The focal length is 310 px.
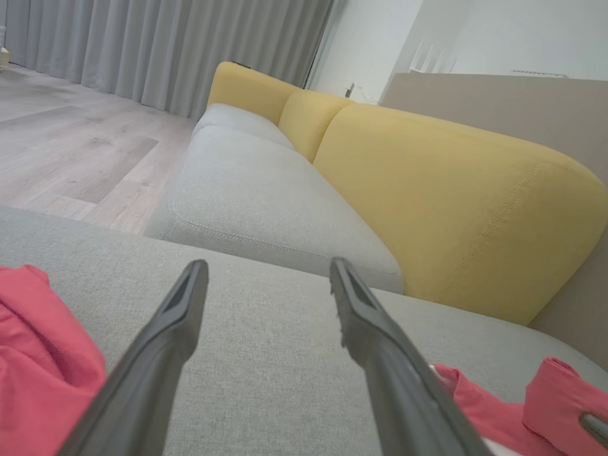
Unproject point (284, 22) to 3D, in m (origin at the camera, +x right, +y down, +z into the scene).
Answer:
(-0.204, -2.144, 3.274)

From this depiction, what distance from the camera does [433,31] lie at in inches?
68.65

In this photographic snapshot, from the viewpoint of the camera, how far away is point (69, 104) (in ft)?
7.09

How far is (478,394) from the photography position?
0.892 feet

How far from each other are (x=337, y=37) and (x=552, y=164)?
2.77 m

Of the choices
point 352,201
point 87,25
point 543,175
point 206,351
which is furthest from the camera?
point 87,25

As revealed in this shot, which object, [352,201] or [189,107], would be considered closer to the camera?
[352,201]

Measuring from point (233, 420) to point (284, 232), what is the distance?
17.24 inches

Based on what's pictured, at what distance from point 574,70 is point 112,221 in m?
1.71

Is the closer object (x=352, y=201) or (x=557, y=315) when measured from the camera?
(x=557, y=315)

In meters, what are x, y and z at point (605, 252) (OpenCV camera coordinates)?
(0.652, 0.053, 0.717)

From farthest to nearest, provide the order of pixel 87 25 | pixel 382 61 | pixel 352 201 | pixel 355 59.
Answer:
pixel 87 25 → pixel 355 59 → pixel 382 61 → pixel 352 201

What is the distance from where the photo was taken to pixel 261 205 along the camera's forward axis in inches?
26.06

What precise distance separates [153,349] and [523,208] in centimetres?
71.9

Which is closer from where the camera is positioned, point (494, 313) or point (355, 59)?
point (494, 313)

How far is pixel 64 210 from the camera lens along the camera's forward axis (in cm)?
96.3

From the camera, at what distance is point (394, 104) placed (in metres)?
1.71

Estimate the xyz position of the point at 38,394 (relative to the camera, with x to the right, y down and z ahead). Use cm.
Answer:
(-14.2, 8.9, 14.2)

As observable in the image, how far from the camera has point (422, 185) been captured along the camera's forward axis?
827mm

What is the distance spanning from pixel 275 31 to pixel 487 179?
333.7cm

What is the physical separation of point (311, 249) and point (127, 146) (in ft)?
5.57

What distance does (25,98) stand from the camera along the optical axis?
189.8cm

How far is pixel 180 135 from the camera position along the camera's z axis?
255.0 centimetres
